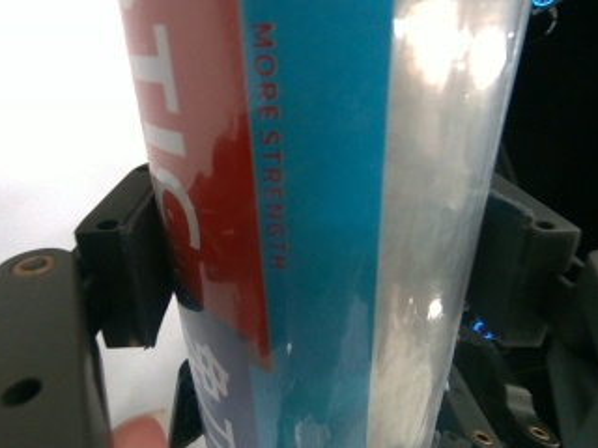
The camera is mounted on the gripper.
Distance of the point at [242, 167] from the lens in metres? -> roughly 0.060 m
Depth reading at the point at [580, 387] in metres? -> roughly 0.070 m
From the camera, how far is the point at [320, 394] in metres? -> roughly 0.076 m
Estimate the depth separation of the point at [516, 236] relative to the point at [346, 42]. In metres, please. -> roughly 0.028 m
